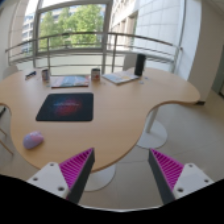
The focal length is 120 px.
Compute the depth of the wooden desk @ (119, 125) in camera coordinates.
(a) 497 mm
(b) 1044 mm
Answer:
(a) 497 mm
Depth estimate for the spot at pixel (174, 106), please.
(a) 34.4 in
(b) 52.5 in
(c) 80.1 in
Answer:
(c) 80.1 in
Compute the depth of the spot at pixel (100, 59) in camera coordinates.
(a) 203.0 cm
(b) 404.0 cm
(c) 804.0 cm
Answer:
(a) 203.0 cm
